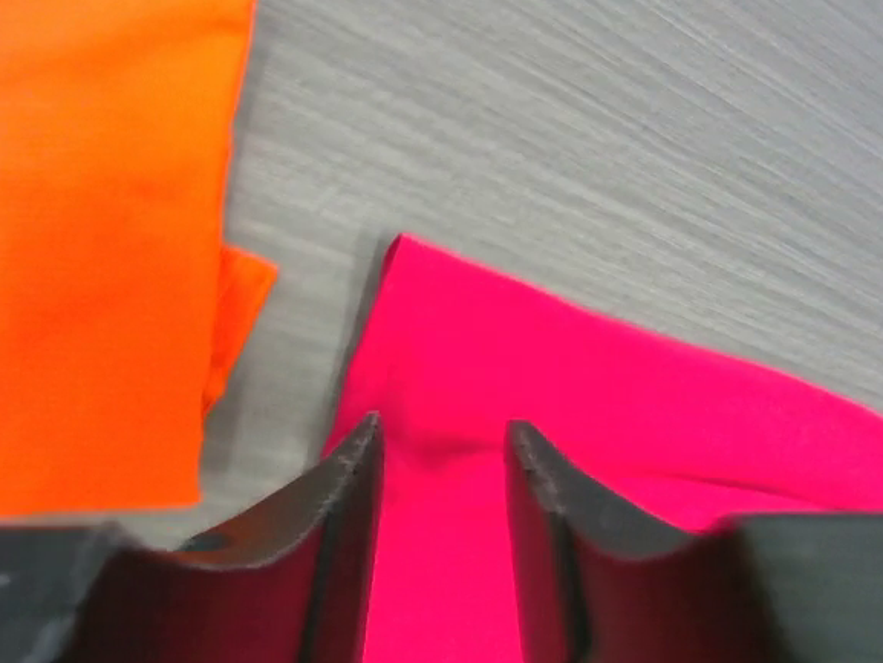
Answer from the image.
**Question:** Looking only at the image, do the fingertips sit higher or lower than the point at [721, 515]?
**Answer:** The fingertips are higher in the image.

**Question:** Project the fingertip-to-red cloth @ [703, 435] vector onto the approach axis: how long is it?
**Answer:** About 7.1 cm.

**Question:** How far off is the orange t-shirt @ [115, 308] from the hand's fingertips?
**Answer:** 9.8 cm, roughly.

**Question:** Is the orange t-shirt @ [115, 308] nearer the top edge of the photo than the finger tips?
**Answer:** Yes.

